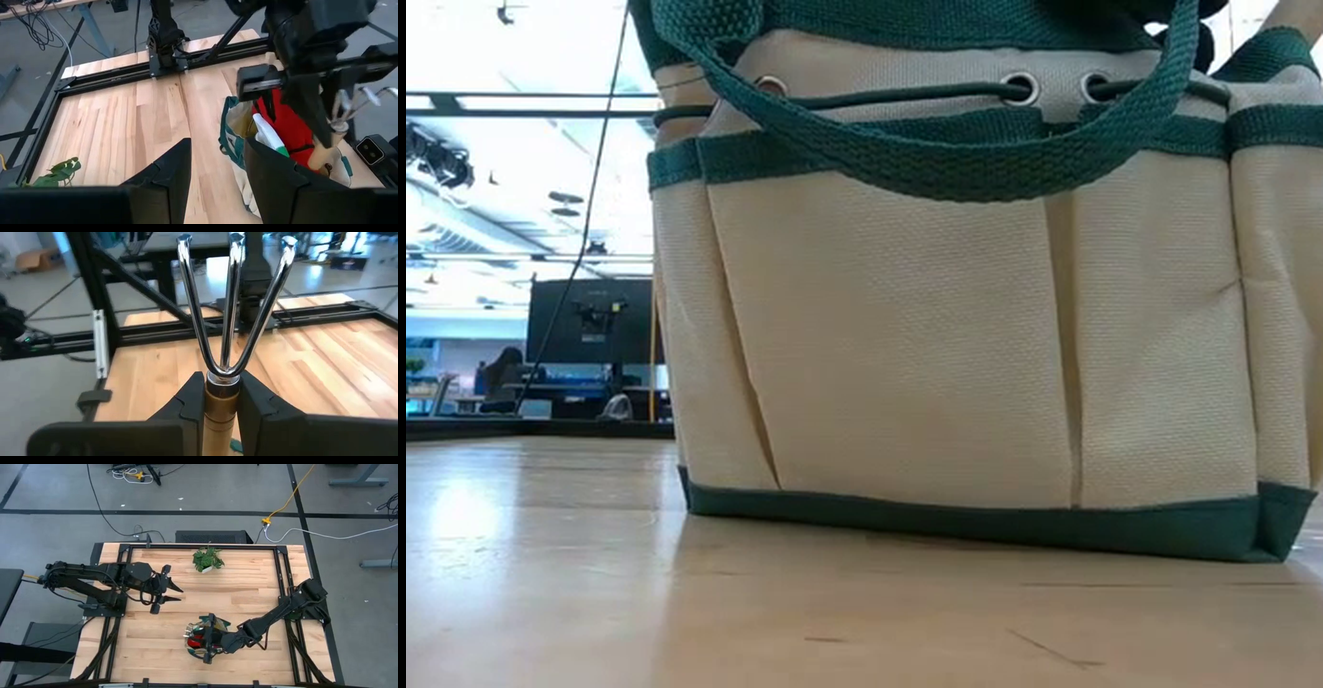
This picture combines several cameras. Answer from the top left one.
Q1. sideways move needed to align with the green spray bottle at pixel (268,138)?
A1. Right: 3.4 inches

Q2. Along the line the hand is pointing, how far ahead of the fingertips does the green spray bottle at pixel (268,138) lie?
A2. Around 6.3 inches

